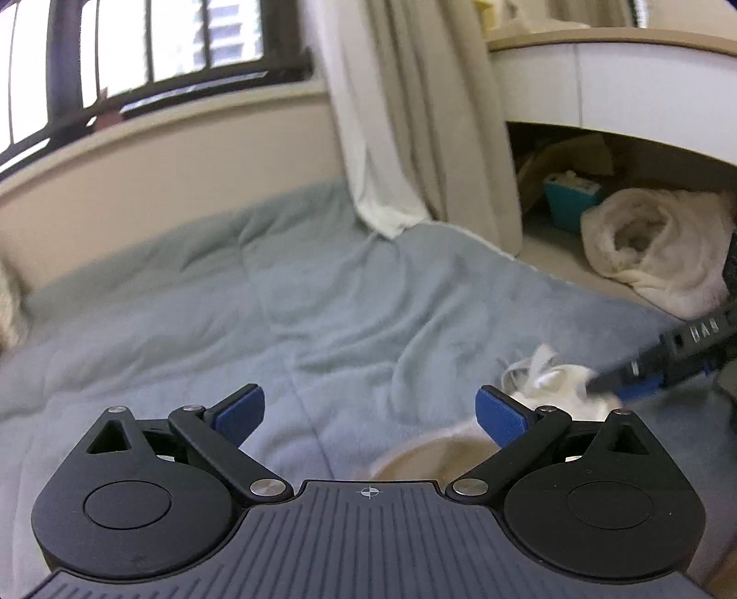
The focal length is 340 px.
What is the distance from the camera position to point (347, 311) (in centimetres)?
42.8

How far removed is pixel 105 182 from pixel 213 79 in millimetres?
322

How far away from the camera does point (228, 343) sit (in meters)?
0.41

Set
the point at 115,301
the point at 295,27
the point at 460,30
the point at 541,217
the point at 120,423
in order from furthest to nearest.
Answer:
the point at 541,217, the point at 295,27, the point at 115,301, the point at 460,30, the point at 120,423

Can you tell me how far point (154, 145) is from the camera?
543mm

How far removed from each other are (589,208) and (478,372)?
0.58 metres

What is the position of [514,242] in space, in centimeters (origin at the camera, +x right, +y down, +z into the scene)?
(28.9, -13.9, 63.0)

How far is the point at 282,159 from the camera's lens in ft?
2.22

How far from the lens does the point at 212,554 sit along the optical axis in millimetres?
42

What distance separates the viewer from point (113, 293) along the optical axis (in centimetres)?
55.6

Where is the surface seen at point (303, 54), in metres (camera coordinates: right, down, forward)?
(-0.150, -0.602, 0.633)

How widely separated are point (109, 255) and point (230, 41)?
0.55 m

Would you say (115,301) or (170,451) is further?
(115,301)

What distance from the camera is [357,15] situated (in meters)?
0.45

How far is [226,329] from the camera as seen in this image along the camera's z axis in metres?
0.42

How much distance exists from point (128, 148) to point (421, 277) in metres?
0.63

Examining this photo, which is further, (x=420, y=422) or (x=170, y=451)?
(x=420, y=422)

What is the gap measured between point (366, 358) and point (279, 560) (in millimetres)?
305

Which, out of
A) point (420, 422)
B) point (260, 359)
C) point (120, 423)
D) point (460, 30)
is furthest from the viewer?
point (460, 30)

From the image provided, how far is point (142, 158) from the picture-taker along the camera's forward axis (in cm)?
54.2

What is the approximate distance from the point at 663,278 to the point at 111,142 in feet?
3.51

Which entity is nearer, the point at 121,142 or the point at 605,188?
the point at 121,142

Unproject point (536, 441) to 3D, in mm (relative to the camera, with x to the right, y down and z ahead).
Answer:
(43, 33, 76)
